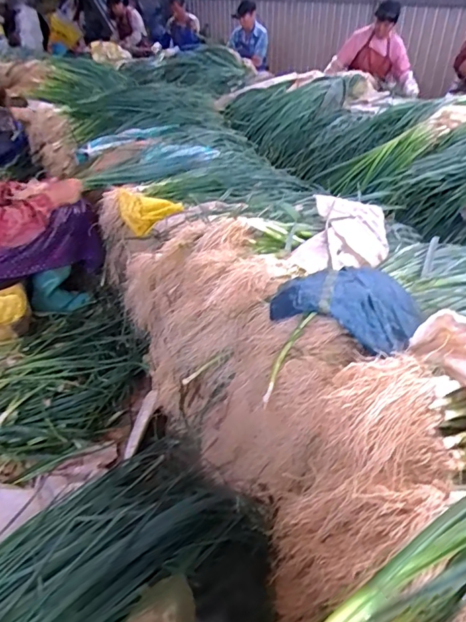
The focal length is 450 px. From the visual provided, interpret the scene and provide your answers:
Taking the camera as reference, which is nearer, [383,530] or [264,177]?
[383,530]

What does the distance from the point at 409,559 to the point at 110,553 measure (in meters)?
0.597

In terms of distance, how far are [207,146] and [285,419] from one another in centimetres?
169.5

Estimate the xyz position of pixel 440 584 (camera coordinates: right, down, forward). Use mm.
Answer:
(214, 281, 464)

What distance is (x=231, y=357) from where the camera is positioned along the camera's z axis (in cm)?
93.4

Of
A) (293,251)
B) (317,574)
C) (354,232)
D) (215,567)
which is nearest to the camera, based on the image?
(317,574)

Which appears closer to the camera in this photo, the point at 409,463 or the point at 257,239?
the point at 409,463

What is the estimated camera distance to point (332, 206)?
1.220m

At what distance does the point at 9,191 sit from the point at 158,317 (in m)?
0.789

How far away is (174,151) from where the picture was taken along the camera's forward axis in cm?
206.1

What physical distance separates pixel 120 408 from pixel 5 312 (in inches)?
22.04

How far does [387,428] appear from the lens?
54.6cm

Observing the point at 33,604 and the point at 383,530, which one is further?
the point at 33,604

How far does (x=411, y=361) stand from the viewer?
57.5 centimetres

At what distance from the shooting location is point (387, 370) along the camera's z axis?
0.579 metres

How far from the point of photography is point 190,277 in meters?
0.997

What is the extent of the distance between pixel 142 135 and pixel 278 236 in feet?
4.593

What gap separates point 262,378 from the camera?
0.795 metres

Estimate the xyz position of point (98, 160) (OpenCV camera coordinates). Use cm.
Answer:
(-58.9, -65.7, 197.1)

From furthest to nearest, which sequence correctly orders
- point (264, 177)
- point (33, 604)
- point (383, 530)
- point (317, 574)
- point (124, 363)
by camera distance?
point (264, 177) → point (124, 363) → point (33, 604) → point (317, 574) → point (383, 530)

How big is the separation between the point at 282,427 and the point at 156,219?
0.828 m

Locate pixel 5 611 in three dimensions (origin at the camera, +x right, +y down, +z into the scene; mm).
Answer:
(-381, 502, 752)

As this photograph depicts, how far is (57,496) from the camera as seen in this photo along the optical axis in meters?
1.074
